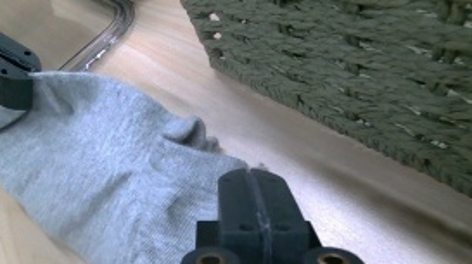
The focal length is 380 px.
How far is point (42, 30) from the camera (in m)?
0.296
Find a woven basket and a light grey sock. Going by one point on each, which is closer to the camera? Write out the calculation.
Woven basket: at (426, 59), depth ≈ 9.7 cm
Light grey sock: at (109, 166), depth ≈ 16.8 cm
Comparison: 9.7 < 16.8
Closer: woven basket
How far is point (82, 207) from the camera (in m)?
0.167
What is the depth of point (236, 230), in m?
0.078
